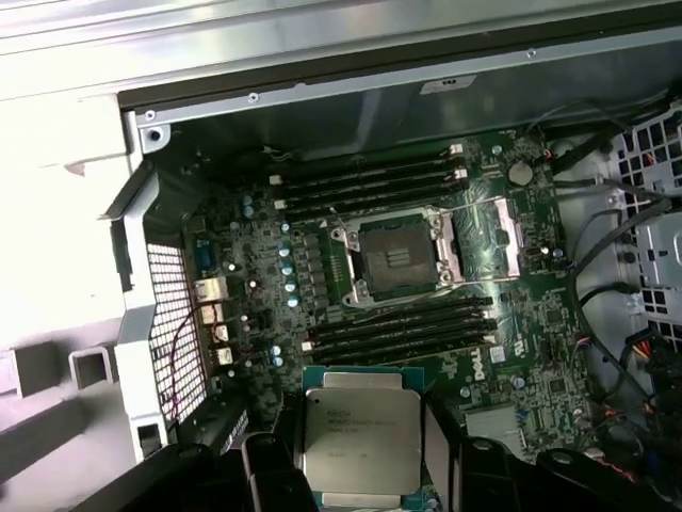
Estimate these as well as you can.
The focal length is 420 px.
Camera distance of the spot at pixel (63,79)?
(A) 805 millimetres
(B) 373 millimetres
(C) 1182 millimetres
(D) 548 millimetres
(B) 373 millimetres
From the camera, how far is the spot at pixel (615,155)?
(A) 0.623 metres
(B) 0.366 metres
(B) 0.366 metres
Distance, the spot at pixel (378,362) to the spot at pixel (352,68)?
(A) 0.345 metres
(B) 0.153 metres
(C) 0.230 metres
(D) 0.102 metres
(C) 0.230 metres
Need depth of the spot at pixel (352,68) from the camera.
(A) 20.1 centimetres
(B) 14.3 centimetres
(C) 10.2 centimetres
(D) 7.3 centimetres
(A) 20.1 centimetres
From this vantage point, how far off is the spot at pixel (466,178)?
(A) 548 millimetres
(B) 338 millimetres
(B) 338 millimetres
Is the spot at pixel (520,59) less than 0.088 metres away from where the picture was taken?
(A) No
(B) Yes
(A) No
